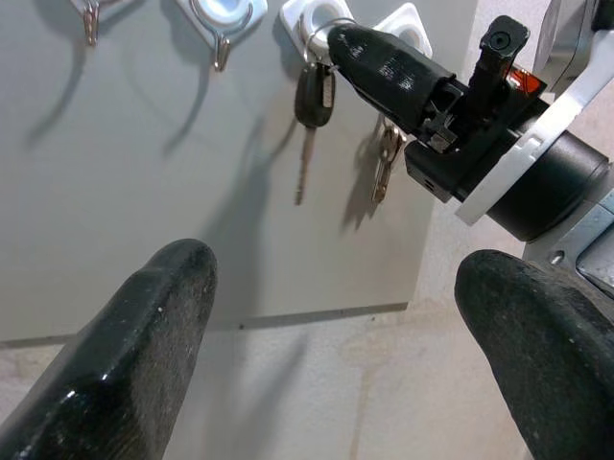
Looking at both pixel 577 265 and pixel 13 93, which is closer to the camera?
pixel 577 265

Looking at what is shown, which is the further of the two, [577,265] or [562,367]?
[577,265]

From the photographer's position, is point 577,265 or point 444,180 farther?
point 444,180

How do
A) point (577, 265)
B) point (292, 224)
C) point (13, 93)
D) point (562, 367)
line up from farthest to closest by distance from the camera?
point (292, 224)
point (13, 93)
point (577, 265)
point (562, 367)

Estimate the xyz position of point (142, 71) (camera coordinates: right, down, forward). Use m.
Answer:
(-0.088, -0.083, 0.205)

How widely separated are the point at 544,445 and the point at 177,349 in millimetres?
69

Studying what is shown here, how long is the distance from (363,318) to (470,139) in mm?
205

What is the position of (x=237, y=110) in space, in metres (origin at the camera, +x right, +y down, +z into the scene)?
(-0.043, -0.070, 0.230)

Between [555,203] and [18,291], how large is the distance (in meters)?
0.263

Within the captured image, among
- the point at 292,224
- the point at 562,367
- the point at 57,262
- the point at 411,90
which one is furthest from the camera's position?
the point at 292,224

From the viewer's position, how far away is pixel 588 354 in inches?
2.37

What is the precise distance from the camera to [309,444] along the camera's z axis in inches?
13.58

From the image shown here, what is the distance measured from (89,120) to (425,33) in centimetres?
21.7

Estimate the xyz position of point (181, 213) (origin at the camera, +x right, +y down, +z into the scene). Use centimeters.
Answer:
(-7.7, -0.9, 23.4)

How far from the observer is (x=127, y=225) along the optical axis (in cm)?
22.3

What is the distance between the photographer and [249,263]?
0.264 metres

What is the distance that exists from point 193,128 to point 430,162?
13.4 centimetres

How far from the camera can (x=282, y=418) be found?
32.3cm

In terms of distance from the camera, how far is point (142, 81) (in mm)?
206

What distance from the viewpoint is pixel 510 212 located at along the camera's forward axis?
155mm

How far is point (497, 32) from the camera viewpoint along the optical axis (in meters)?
0.130

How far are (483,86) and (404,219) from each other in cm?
17.1

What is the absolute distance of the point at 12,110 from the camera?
0.614 ft
